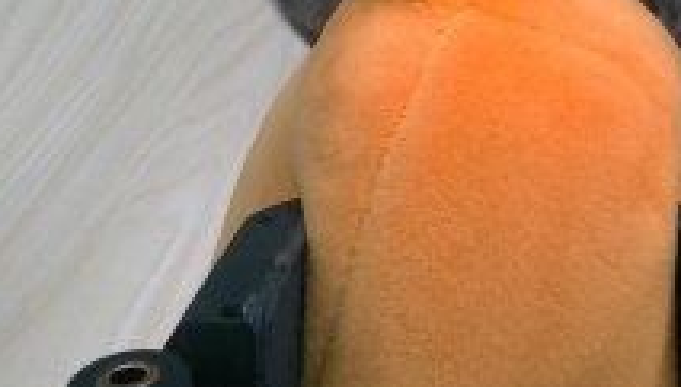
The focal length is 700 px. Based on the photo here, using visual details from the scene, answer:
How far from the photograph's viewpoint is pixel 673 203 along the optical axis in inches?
3.51

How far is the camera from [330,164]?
0.091 meters

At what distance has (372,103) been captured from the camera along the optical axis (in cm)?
9.1

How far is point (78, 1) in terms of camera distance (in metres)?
0.351

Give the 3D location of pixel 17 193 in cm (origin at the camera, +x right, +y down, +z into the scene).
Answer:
(-11.8, 0.0, 27.1)

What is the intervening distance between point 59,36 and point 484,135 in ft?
0.961

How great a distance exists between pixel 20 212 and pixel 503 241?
8.87 inches

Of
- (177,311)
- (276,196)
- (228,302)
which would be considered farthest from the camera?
(177,311)

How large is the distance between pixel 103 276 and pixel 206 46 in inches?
4.78

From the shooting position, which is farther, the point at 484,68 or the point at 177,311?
the point at 177,311

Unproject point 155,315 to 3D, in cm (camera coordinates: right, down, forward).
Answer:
(-5.8, 3.9, 22.8)

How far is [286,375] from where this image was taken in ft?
0.260

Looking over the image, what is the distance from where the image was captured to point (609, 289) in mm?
82

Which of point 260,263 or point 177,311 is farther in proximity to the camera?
point 177,311

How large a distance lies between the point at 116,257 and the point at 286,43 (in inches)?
4.79

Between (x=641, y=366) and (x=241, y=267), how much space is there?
1.95 inches

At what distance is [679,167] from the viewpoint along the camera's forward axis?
94 mm

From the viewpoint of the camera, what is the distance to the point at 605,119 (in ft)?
0.288

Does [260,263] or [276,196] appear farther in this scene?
[276,196]

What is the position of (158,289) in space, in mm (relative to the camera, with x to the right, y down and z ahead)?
(-59, 31, 235)

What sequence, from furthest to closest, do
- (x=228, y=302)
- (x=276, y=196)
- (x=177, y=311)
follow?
(x=177, y=311), (x=276, y=196), (x=228, y=302)

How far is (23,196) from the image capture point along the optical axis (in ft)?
0.884

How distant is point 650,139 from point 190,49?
25.7cm
